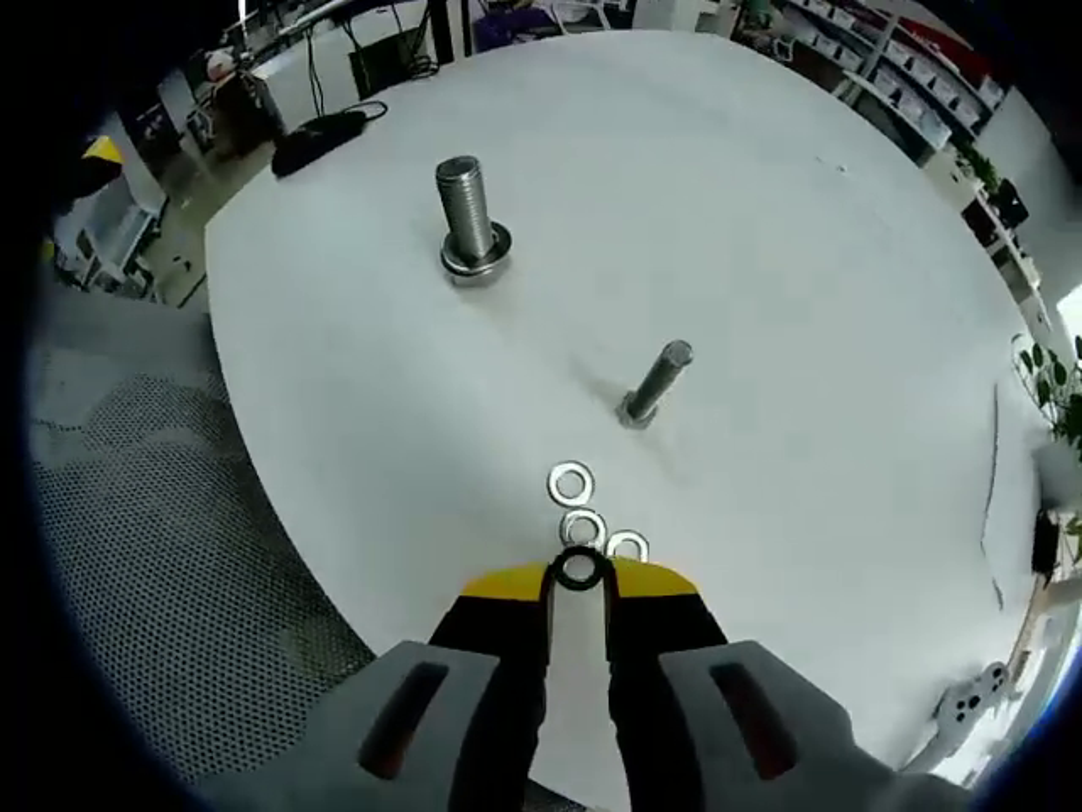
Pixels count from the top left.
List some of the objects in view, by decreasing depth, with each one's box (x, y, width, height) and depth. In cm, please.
- silver metal bolt: [434, 156, 77, 130]; 15.4 cm
- silver metal bolt: [617, 340, 76, 90]; 14.2 cm

